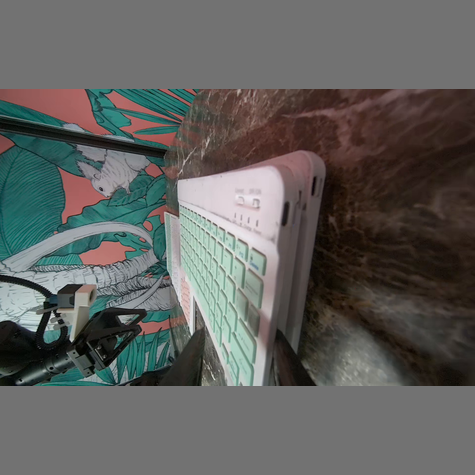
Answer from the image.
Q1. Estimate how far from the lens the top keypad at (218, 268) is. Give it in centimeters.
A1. 14

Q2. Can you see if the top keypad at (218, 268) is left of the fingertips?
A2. yes

